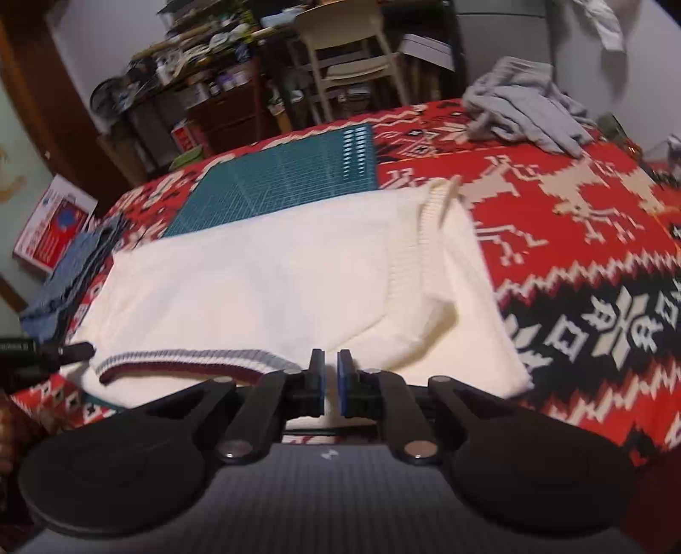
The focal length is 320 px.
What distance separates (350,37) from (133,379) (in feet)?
4.230

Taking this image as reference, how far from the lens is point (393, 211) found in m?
0.254

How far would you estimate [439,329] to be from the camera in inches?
6.81

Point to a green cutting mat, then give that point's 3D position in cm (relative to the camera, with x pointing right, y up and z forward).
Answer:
(290, 179), at (-4.9, 13.0, 39.5)

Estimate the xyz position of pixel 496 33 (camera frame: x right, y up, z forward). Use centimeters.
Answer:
(80.5, 118.1, 100.2)

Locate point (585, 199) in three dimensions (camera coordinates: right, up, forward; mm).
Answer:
(236, 74, 212)

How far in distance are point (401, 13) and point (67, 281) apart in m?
1.780

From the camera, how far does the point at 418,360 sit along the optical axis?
0.555ft

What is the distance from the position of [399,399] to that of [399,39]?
181.0cm

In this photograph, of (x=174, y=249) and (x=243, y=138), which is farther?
(x=243, y=138)

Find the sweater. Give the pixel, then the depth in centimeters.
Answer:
(277, 277), 24.5 centimeters

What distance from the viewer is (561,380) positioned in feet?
0.443

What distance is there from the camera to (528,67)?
31.3cm

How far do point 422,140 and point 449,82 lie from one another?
141.3 cm

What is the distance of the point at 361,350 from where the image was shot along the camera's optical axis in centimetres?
17.9

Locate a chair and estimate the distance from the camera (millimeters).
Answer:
(357, 69), 1137 millimeters

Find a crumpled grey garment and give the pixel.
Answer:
(524, 107)

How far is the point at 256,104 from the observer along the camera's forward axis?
5.177 ft

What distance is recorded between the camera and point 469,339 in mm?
165

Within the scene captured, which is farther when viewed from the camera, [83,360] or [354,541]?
[83,360]

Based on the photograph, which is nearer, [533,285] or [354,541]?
[354,541]
